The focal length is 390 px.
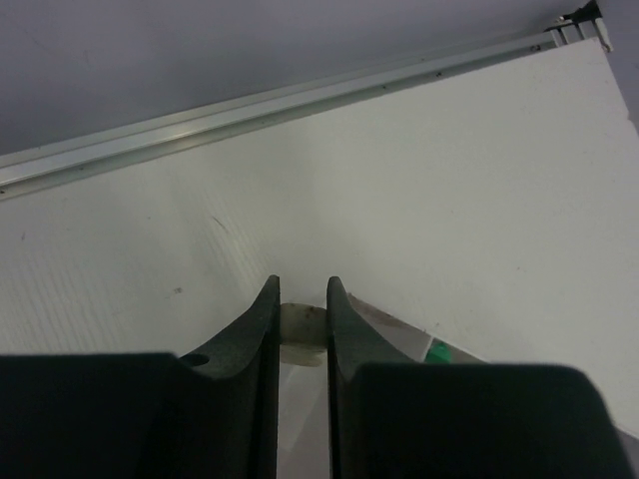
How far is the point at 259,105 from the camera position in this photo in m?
0.28

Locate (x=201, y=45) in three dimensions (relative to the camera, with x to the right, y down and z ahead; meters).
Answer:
(-0.072, -0.115, 0.224)

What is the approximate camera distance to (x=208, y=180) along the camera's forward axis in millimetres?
249

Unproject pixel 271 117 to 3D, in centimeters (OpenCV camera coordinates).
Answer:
(-3.9, -8.9, 27.6)

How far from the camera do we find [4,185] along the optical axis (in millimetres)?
215

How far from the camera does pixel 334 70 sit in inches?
12.41

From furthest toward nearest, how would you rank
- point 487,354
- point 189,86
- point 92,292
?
point 487,354 > point 189,86 > point 92,292

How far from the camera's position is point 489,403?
0.04 m

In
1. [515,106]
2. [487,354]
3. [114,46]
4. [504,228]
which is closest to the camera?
[114,46]

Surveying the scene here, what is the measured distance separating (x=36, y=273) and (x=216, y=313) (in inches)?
3.90

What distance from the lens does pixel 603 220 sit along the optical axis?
0.37m

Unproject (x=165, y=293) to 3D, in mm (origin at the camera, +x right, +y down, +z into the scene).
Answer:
(-95, 31, 230)

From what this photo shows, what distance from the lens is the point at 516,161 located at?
340 mm

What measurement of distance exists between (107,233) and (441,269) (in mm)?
229

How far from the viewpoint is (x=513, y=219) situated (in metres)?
0.33

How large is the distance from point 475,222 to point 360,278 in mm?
113

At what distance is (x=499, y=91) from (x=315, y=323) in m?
0.32

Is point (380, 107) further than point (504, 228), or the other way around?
point (504, 228)

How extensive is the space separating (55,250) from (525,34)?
44.7cm

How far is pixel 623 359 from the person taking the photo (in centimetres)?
34.7

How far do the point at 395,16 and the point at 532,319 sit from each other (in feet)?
0.86

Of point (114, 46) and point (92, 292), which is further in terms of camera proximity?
point (92, 292)

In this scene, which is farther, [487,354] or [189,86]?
[487,354]
